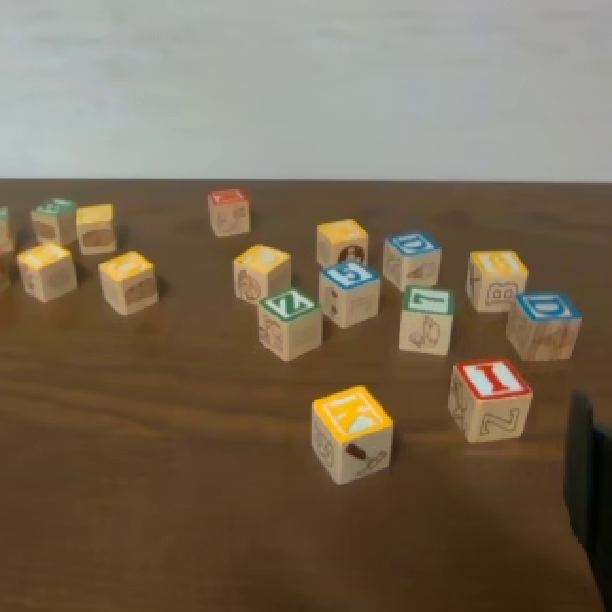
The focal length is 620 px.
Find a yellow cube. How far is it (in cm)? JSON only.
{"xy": [127, 272], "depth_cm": 42.3}
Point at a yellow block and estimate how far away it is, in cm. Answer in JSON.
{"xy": [354, 416], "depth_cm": 29.8}
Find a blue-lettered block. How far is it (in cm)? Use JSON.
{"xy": [546, 318], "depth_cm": 35.7}
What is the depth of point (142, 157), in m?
0.635
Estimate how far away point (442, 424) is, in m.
0.332
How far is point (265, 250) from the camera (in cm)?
43.9
